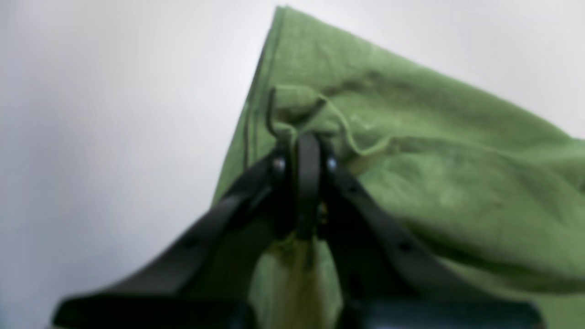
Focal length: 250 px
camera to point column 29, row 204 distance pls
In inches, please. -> about 3.6 in
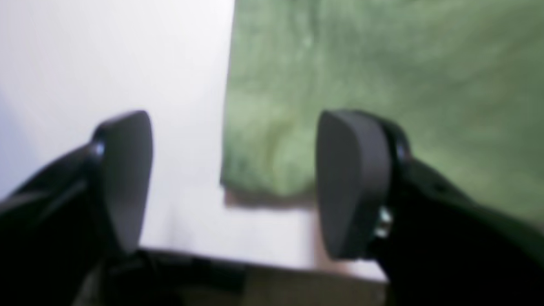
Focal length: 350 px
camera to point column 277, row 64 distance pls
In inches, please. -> about 6.5 in
